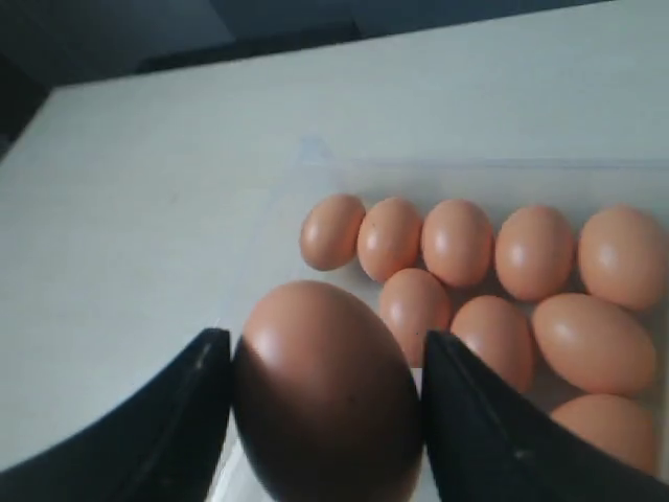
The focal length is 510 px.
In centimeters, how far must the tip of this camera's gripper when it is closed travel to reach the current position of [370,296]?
22.9

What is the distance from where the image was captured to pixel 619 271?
250 millimetres

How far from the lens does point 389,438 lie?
0.334 ft

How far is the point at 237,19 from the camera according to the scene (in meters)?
1.022

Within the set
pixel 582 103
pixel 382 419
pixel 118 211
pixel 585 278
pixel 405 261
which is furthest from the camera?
pixel 118 211

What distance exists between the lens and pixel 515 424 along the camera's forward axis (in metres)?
0.080

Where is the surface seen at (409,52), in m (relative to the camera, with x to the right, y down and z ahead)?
(0.071, -0.165, 0.483)

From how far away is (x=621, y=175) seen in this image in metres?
0.312

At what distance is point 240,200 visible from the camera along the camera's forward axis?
46.6 cm

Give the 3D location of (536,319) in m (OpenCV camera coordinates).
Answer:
(0.101, 0.044, 0.256)

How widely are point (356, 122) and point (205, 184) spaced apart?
16.1 centimetres

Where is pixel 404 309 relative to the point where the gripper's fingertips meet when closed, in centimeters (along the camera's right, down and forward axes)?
(3.9, 1.1, 16.0)

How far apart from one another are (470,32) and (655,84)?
163 mm

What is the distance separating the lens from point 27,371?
46.3 centimetres

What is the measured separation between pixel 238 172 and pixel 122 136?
22.6 cm

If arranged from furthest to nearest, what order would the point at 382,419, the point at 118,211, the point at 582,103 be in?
the point at 118,211 → the point at 582,103 → the point at 382,419

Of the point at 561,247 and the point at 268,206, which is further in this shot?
the point at 268,206

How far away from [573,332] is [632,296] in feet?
0.112

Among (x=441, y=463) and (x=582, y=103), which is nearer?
(x=441, y=463)

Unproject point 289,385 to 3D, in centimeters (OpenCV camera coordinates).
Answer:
(-0.9, 3.1, 10.2)

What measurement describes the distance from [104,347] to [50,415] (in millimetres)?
64

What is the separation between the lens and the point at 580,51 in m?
0.396

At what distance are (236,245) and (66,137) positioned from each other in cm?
40.5

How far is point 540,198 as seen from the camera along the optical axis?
0.331 meters

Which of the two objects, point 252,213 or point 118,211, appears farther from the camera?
point 118,211

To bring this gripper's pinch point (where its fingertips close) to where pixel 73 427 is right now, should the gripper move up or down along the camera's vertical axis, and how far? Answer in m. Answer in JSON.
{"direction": "down", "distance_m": 0.121}

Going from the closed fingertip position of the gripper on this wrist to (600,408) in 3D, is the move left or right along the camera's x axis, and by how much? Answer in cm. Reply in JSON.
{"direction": "right", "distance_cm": 11.4}
